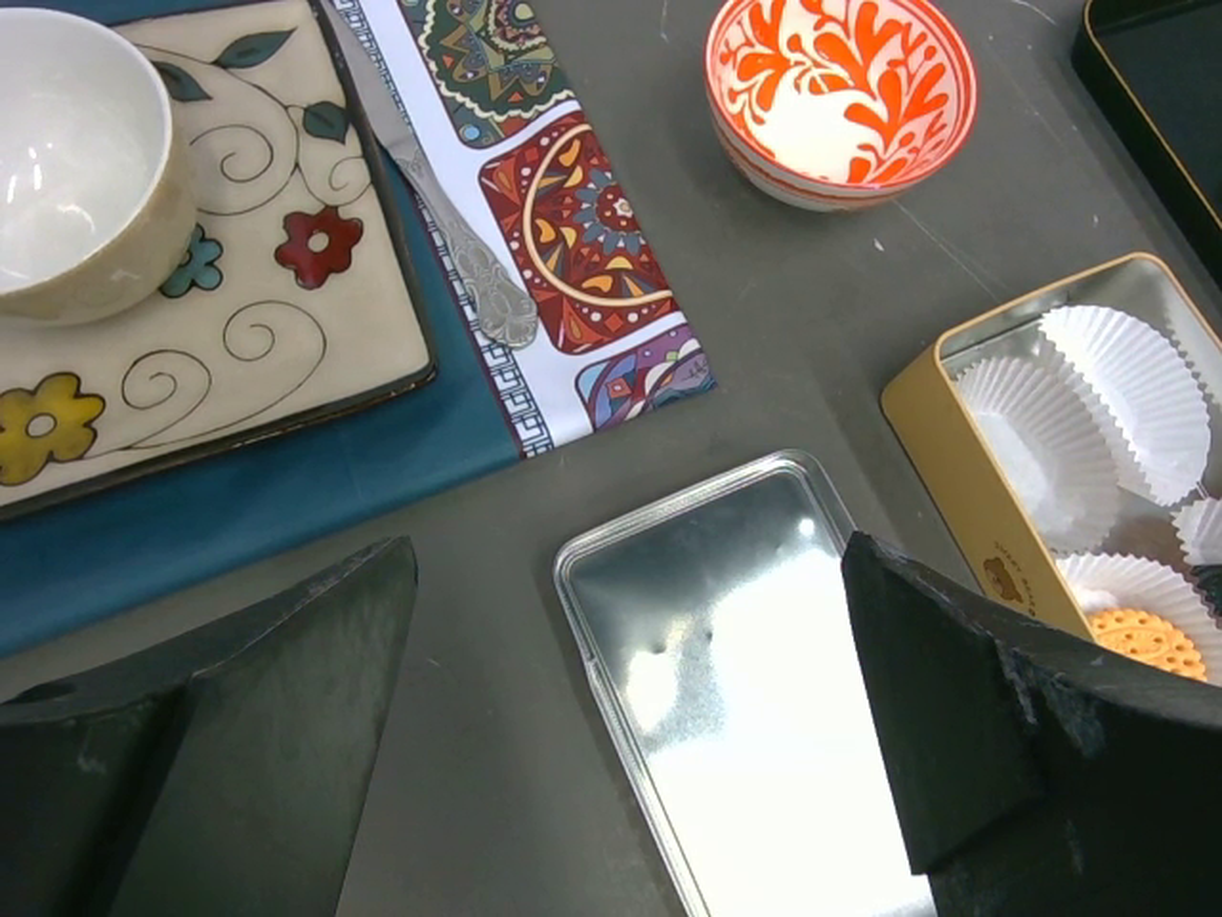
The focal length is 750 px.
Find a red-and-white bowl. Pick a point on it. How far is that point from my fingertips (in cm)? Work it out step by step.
Where the fingertips would meet: at (625, 556), depth ≈ 14.9 cm
Red-and-white bowl: at (842, 100), depth ≈ 35.0 cm
Forward = object depth - fingertip depth = 35.0 - 14.9 = 20.1 cm
Right of the fingertips ≈ 10.4 cm
Down from the fingertips ≈ -18.9 cm
Straight-line distance = √(forward² + right² + down²) = √(20.1² + 10.4² + (-18.9)²) = 29.5 cm
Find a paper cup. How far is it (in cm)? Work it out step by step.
Location: (1127, 362)
Edge pixels: (1092, 306), (1190, 490)
Size in the image = √((1190 - 1092)² + (490 - 306)²) = 208 px
Physical size ≈ 8.6 cm
Depth = focal length · physical size / size in the image = 750 · 8.6 / 208 = 31.0 cm
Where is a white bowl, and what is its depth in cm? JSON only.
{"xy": [96, 170], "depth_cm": 30.3}
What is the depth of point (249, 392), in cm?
29.5
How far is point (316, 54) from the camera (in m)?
0.335
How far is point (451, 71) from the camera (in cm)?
35.7
